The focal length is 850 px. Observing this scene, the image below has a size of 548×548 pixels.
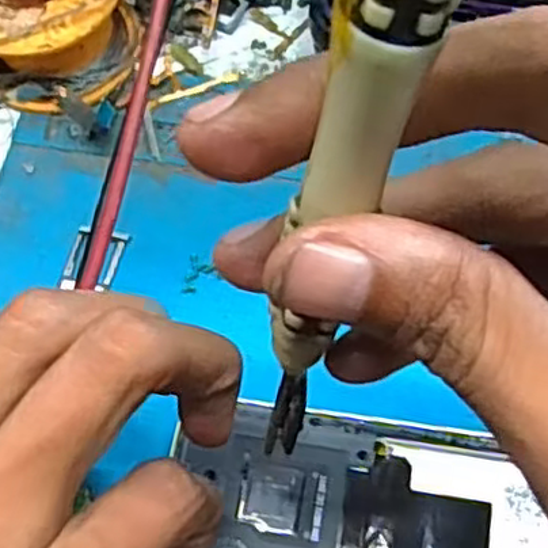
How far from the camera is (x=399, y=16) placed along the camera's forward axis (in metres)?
0.089

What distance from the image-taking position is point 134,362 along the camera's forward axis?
0.152 meters

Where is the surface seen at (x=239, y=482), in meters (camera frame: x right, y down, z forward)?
(-0.008, 0.052, 0.211)

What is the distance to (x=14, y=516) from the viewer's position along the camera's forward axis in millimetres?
146

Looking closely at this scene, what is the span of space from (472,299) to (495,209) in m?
0.027

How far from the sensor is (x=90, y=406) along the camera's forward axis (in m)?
0.150

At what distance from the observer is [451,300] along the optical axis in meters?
0.109

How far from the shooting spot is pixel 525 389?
0.105 meters

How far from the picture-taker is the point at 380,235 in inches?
4.32

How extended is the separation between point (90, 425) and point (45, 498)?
0.015m

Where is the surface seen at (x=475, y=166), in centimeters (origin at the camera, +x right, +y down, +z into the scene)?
(3.1, -1.7, 13.1)

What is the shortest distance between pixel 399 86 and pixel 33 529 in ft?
0.327

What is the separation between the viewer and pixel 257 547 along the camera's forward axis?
20.5cm

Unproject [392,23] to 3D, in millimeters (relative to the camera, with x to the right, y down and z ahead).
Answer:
(13, -26, 90)

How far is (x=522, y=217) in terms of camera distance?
0.128 metres
